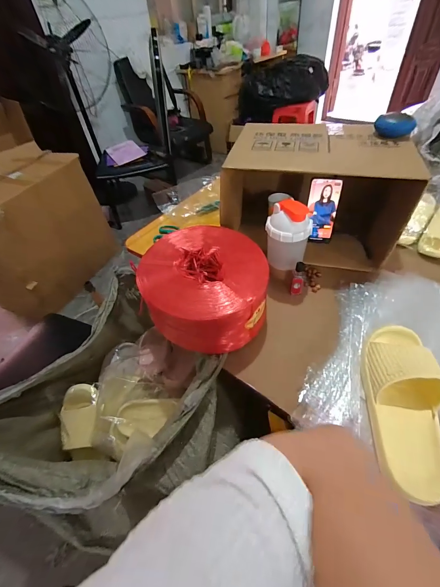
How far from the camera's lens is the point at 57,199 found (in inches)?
61.76

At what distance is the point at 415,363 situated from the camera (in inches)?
16.66

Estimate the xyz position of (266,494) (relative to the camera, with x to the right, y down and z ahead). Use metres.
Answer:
(0.028, 0.121, 0.163)

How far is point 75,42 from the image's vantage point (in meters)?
1.97

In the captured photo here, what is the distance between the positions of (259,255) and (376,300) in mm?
261

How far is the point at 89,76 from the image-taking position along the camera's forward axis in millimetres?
2176

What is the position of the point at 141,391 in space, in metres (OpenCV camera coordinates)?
(-0.206, 0.260, 0.718)

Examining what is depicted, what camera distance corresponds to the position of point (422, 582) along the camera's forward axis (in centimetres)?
12.8

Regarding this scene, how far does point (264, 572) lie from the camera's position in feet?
0.47

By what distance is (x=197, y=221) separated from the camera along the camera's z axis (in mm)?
934

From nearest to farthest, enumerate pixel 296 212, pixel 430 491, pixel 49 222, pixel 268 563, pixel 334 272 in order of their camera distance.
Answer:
pixel 268 563 < pixel 430 491 < pixel 296 212 < pixel 334 272 < pixel 49 222

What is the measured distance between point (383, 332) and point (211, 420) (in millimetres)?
362

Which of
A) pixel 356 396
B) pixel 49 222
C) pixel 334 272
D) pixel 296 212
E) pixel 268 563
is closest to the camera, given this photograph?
pixel 268 563

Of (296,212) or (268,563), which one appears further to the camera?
(296,212)

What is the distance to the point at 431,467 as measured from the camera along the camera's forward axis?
0.38m

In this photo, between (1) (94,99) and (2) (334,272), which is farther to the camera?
(1) (94,99)

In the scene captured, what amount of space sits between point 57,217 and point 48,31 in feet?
4.57

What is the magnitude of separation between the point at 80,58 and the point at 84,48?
0.07 m

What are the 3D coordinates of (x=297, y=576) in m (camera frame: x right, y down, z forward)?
(0.042, 0.151, 0.145)

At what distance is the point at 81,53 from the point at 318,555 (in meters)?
2.91

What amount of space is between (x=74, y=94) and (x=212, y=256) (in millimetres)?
2402

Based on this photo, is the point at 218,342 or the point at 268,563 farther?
the point at 218,342

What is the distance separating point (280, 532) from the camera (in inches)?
6.01
